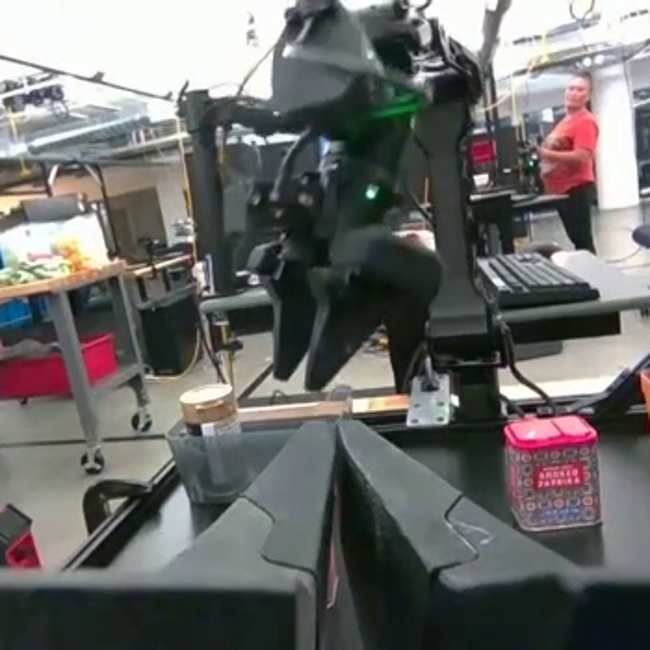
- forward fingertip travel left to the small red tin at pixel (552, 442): 328 millimetres.
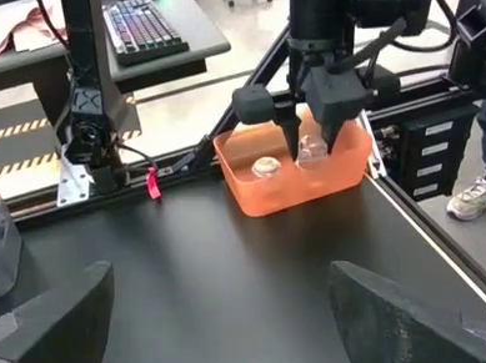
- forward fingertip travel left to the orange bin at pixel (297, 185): 398 millimetres.
